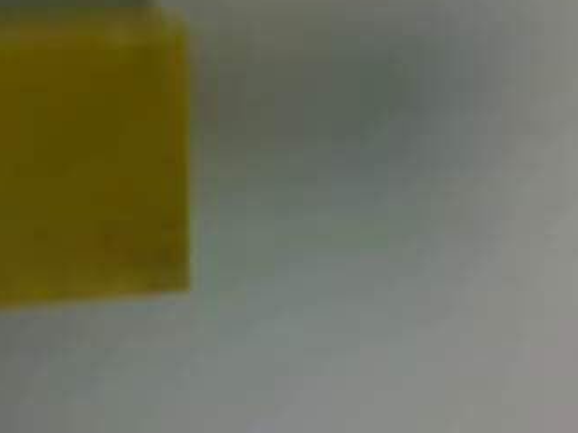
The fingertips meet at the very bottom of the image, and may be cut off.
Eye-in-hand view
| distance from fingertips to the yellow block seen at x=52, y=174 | 4.9 cm |
